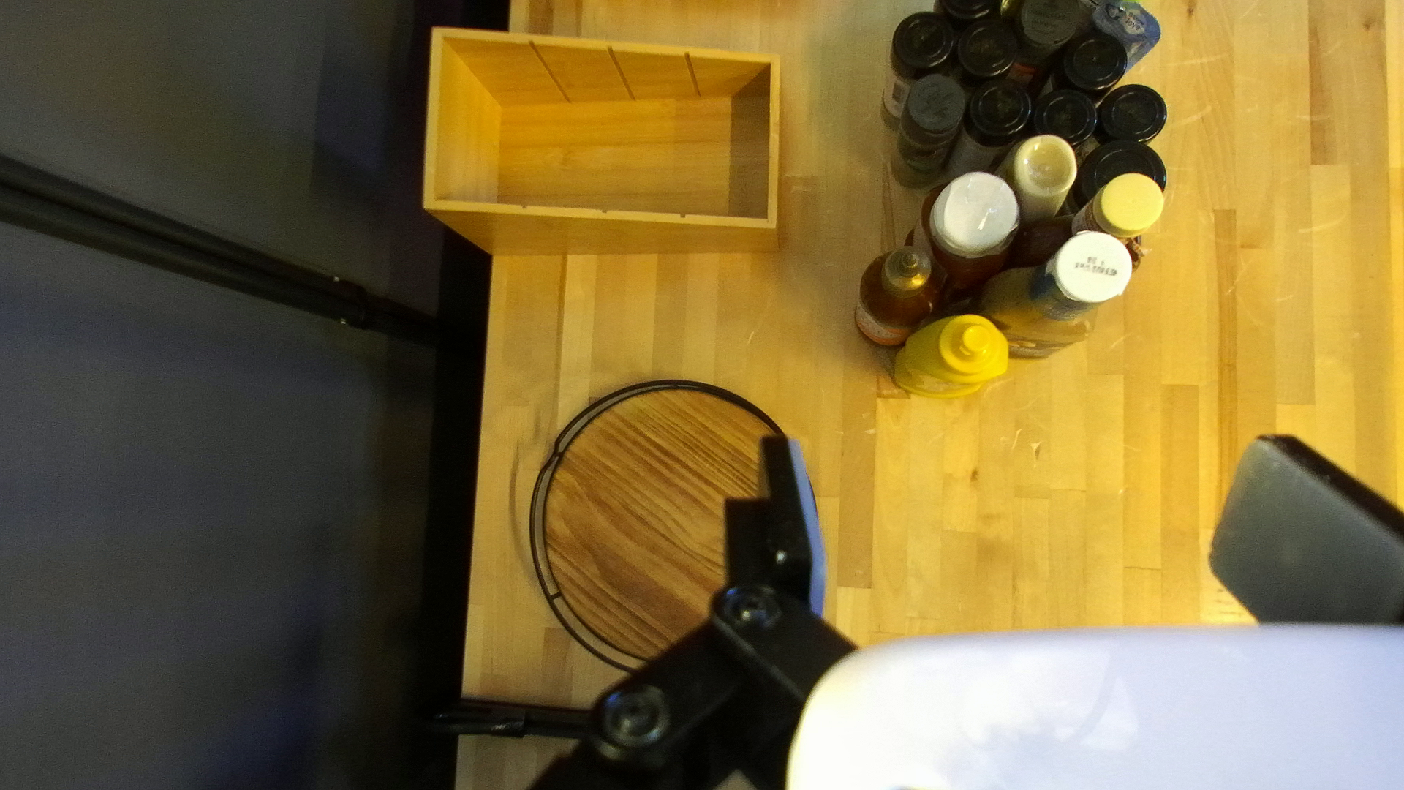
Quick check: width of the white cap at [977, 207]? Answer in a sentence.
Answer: A grasp on the white cap at [977, 207] requires a jaw opening of about 5.4 cm.
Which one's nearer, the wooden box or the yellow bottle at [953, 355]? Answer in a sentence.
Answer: Looking at the wooden box and the yellow bottle at [953, 355], the camera sits closer to the yellow bottle.
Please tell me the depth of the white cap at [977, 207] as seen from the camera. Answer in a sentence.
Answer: By my estimate, the white cap at [977, 207] is 51.1 cm from the camera.
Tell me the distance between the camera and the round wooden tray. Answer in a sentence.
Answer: The depth of the round wooden tray is 65.4 cm.
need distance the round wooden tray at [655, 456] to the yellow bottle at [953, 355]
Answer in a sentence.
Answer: Measured point to point, the round wooden tray at [655, 456] and the yellow bottle at [953, 355] are 26.1 cm apart.
